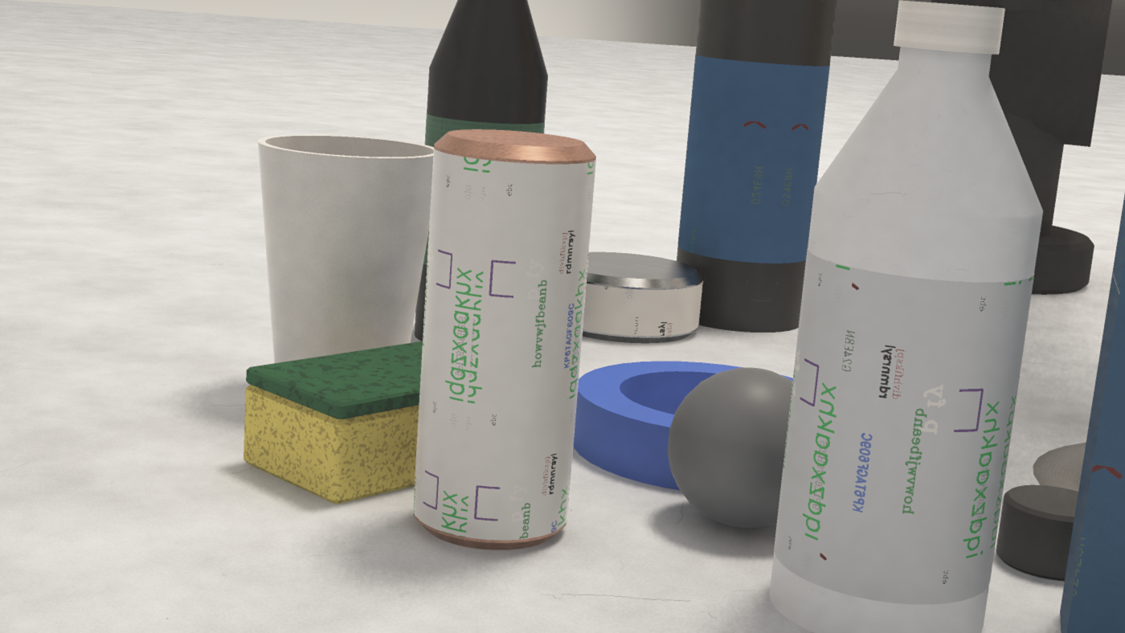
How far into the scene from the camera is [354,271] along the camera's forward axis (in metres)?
0.627

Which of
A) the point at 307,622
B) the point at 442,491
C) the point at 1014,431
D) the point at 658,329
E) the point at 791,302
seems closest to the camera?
the point at 307,622

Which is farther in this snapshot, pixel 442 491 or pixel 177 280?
pixel 177 280

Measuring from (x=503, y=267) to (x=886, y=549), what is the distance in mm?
145

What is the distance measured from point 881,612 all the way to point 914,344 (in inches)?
3.19

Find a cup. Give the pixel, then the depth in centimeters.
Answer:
(343, 240), 62.2 centimeters

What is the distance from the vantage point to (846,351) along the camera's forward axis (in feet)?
1.447

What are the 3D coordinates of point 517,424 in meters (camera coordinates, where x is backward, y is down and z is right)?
(-0.493, 0.035, -0.015)

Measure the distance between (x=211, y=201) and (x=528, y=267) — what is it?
2.447ft

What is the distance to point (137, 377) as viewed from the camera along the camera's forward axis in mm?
676

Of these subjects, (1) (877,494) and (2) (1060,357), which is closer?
(1) (877,494)

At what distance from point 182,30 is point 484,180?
134.54 inches

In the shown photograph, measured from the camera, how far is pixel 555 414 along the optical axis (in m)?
0.501

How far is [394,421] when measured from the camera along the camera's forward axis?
54.6 centimetres

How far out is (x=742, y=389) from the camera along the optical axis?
52.5 centimetres

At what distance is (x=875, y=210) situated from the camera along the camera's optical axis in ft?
1.410

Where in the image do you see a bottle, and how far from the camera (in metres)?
[909,347], 0.432 metres

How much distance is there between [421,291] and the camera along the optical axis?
78.1 centimetres

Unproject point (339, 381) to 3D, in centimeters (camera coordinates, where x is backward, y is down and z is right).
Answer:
(-55.5, 2.4, -8.1)
